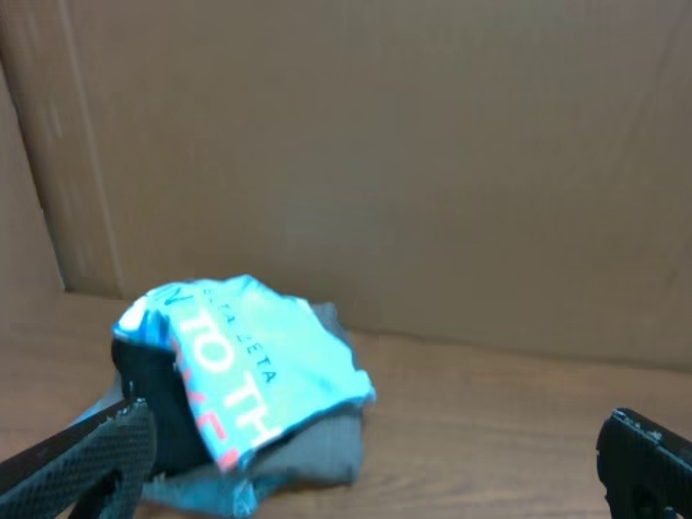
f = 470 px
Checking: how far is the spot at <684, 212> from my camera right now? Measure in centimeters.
54.9 centimetres.
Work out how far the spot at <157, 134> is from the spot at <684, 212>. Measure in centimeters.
67.7 centimetres.
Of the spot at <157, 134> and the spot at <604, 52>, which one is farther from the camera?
The spot at <157, 134>.
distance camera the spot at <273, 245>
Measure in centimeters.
68.4 centimetres.
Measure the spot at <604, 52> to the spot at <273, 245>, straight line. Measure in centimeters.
47.6 centimetres.
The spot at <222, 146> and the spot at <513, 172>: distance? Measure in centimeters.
37.0 centimetres.
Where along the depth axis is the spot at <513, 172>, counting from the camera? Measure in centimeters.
56.1 centimetres.
